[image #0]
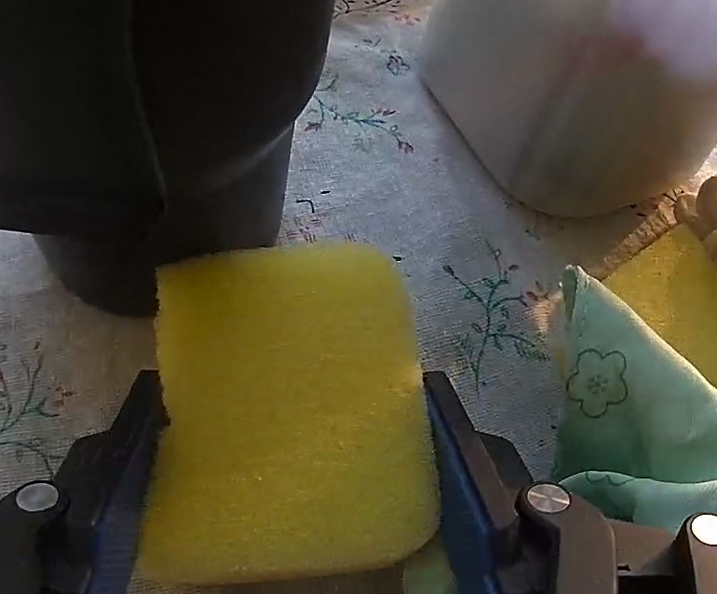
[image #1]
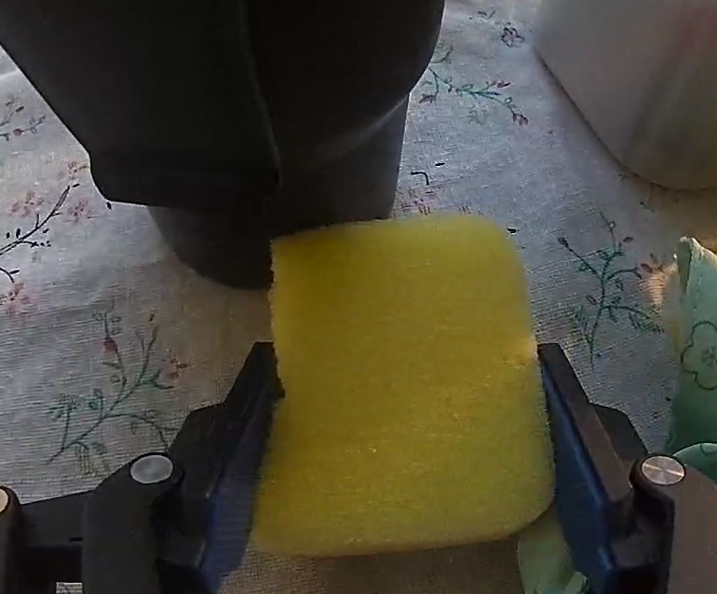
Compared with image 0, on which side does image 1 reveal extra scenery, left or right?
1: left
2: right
1: left

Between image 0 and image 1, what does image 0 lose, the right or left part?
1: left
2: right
1: left

